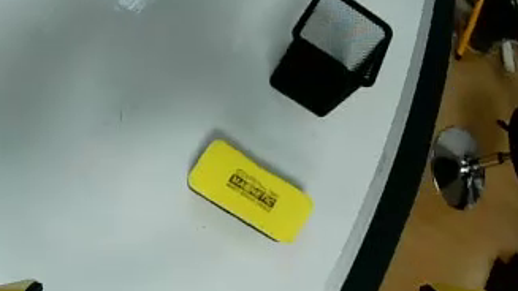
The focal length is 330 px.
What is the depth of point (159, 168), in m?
0.311
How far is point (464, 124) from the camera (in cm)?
133.8
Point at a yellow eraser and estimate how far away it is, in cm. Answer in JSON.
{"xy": [225, 176], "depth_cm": 29.0}
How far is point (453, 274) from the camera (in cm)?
115.3
